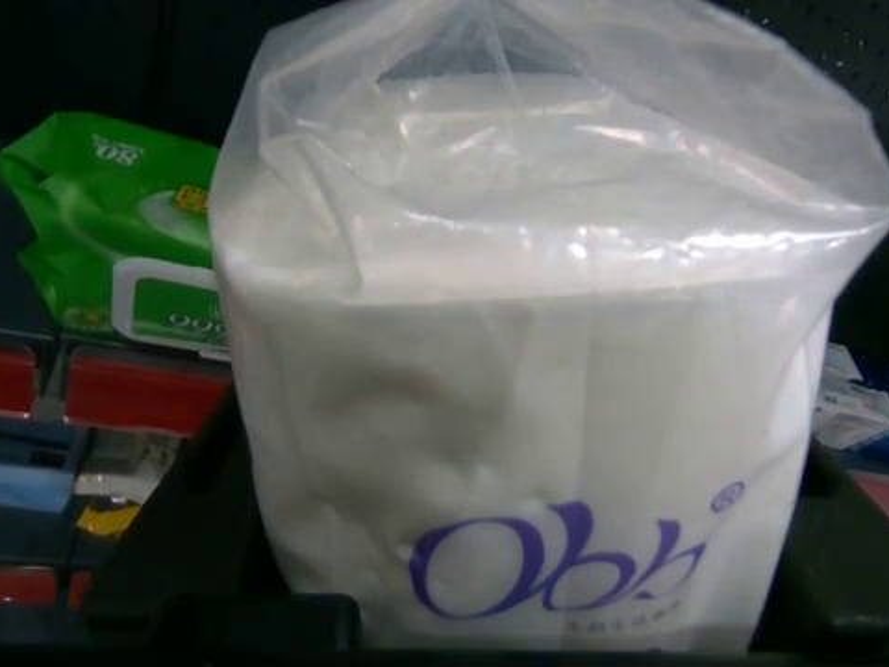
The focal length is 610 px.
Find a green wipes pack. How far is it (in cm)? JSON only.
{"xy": [108, 178], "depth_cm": 25.8}
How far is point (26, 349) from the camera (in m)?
0.313
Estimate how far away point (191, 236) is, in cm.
26.5
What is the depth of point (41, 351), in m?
0.314
